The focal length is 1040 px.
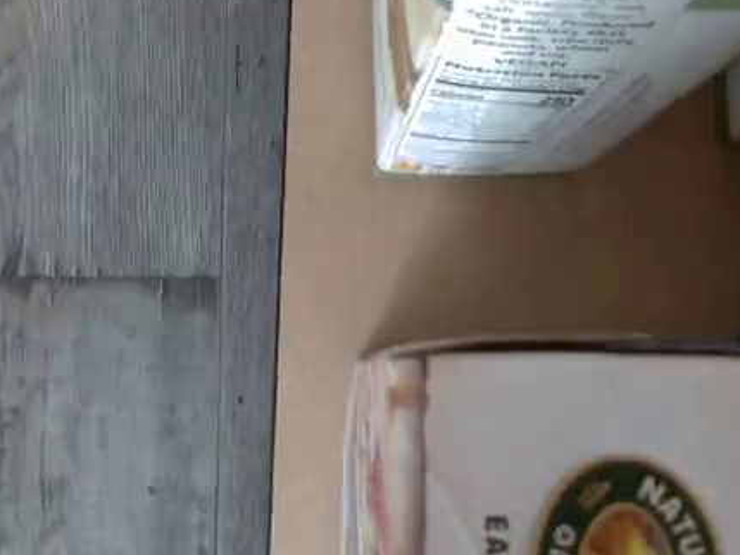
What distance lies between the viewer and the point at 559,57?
0.656ft

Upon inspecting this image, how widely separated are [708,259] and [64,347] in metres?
0.236

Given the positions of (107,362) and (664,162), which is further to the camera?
(107,362)

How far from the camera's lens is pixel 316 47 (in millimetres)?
332

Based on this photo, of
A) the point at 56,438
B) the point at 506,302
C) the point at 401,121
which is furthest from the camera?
the point at 56,438

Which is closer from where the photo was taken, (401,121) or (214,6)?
(401,121)

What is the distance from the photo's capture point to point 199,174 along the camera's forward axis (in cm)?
40.7

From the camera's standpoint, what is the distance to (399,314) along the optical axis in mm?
325

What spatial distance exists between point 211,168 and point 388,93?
0.154 meters

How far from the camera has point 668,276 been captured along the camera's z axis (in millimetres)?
328

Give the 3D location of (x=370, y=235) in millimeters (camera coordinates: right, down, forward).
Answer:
(0, -13, 327)

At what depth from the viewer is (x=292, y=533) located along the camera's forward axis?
1.048 feet

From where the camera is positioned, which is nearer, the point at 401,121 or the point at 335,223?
the point at 401,121

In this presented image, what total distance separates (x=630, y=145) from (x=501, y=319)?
70 millimetres

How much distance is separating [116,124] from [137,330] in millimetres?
82

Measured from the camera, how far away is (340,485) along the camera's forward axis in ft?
1.047

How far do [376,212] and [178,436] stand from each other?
130mm

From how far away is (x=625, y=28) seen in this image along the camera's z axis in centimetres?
18.3

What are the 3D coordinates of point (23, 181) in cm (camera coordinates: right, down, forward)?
(-13.5, -3.7, 40.5)

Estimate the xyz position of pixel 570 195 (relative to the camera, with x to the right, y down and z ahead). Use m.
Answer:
(0.063, -0.026, 0.330)

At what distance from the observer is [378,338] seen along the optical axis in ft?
1.062

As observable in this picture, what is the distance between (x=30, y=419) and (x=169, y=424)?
0.172 feet

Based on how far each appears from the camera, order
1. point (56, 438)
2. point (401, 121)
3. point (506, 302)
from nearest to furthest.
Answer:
1. point (401, 121)
2. point (506, 302)
3. point (56, 438)
